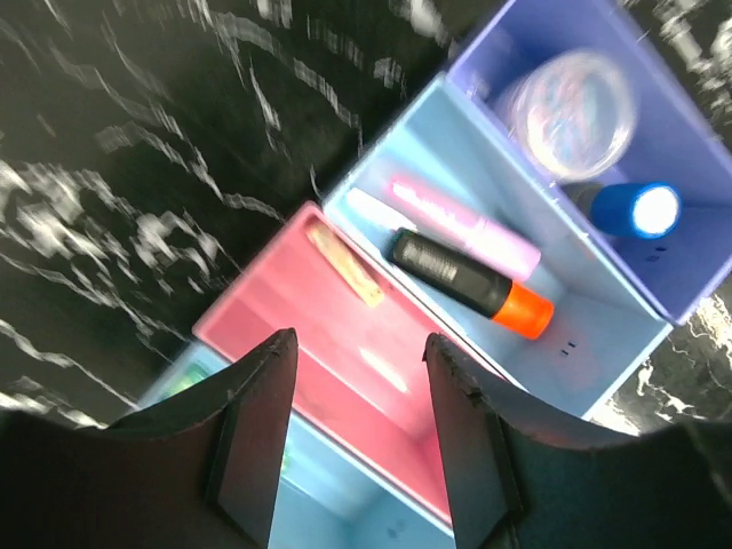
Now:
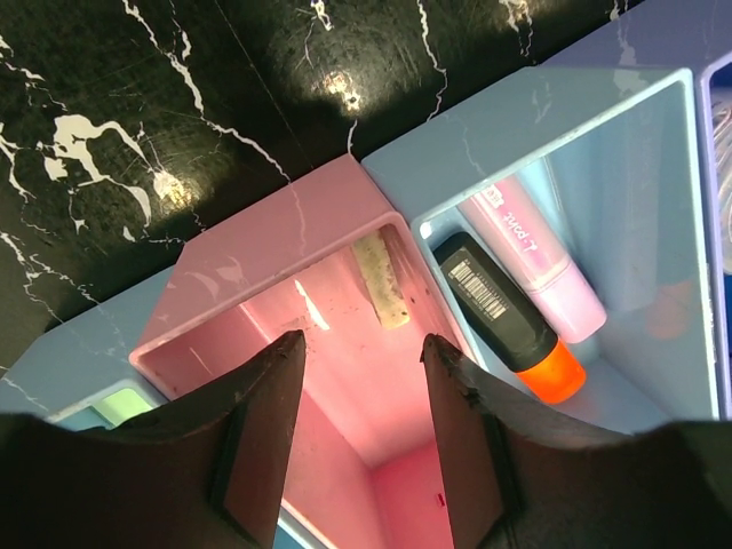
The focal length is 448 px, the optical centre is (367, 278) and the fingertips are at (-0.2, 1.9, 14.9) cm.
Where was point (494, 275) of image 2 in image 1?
[437, 247]
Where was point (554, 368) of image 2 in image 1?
[520, 306]
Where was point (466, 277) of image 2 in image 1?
[416, 256]
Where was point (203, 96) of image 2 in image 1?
[218, 187]
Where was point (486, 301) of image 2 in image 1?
[439, 268]
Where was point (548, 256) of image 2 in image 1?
[467, 220]
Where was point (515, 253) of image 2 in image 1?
[441, 225]
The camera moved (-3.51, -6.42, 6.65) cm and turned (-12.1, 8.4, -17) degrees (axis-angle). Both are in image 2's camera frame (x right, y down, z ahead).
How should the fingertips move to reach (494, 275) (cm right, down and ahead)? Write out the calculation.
Same point in image 1: (437, 247)
Lens distortion: small
With the camera's turn undone = (437, 247) rotated by (12.1, -8.4, 17) degrees = (393, 164)
Shift in y = 164 − 275 = -111 px
Pixels from centre = 164 − 278 = -114 px
Depth = (focal length × move down − pixels from centre × move ahead) / shift = (448 × (-6.42) − (-114) × 6.65) / (-111) = (-2876.16 − (-758.1)) / (-111) = -2118.06 / (-111) = 19.1 cm
Right of the camera = (x − centre x) × depth / focal length = (494 − 367) × 19.1 / 448 = 5.4 cm
Down from the camera = (y − centre y) × depth / focal length = (275 − 278) × 19.1 / 448 = -0.1 cm
Offset = (right, down, depth) − fingertips = (5.4, -0.1, 19.1) − (-0.2, 1.9, 14.9) = (5.6, -2.0, 4.2) cm
Between the fingers? no
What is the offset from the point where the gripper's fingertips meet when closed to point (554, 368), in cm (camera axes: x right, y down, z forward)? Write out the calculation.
Same point in image 1: (520, 306)
Lens distortion: small
With the camera's turn undone = (520, 306) rotated by (12.1, -8.4, 17) degrees = (450, 245)
Shift in y = 245 − 368 = -123 px
Pixels from centre = 245 − 278 = -33 px
Depth = (focal length × move down − pixels from centre × move ahead) / shift = (448 × (-6.42) − (-33) × 6.65) / (-123) = (-2876.16 − (-219.45)) / (-123) = -2656.71 / (-123) = 21.6 cm
Right of the camera = (x − centre x) × depth / focal length = (554 − 367) × 21.6 / 448 = 9.0 cm
Down from the camera = (y − centre y) × depth / focal length = (368 − 278) × 21.6 / 448 = 4.3 cm
Offset = (right, down, depth) − fingertips = (9.0, 4.3, 21.6) − (-0.2, 1.9, 14.9) = (9.2, 2.4, 6.7) cm
Between the fingers? no
